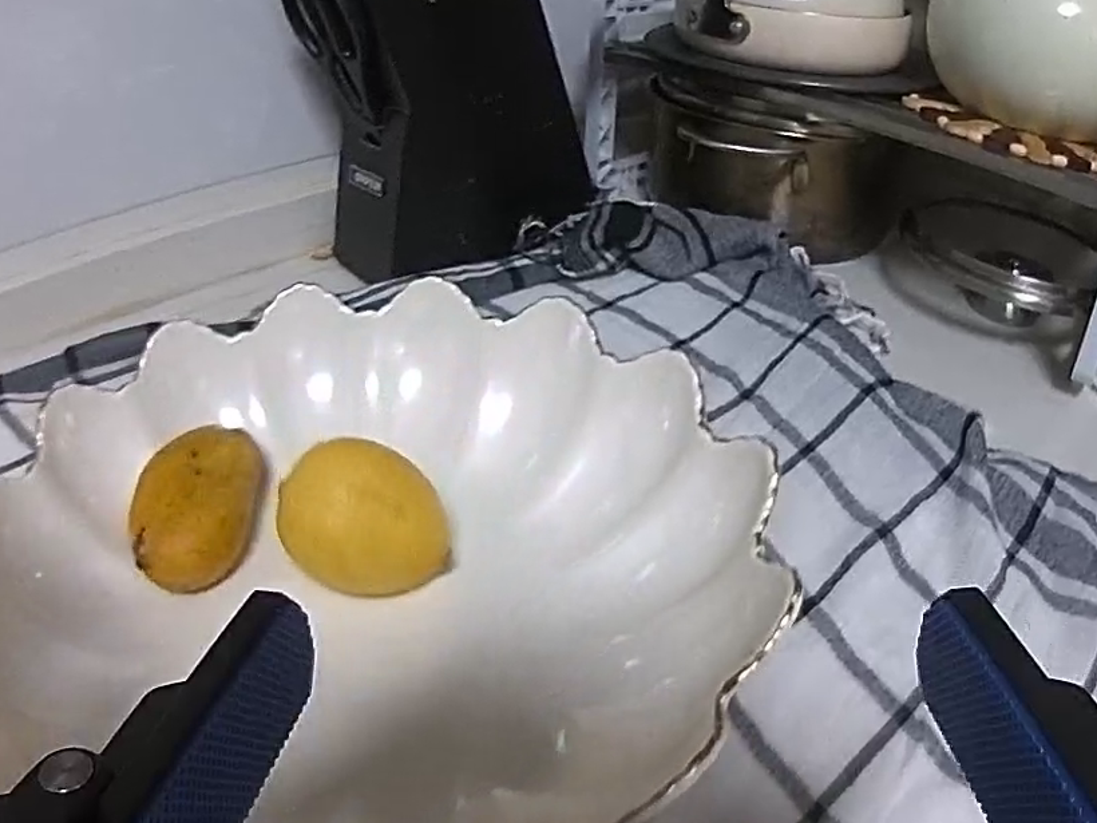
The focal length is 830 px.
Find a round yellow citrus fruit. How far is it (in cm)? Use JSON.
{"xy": [360, 517], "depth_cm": 27.6}
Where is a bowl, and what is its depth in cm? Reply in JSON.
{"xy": [502, 716], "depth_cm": 25.2}
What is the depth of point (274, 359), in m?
0.344
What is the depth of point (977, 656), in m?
0.090
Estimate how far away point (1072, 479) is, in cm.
35.0
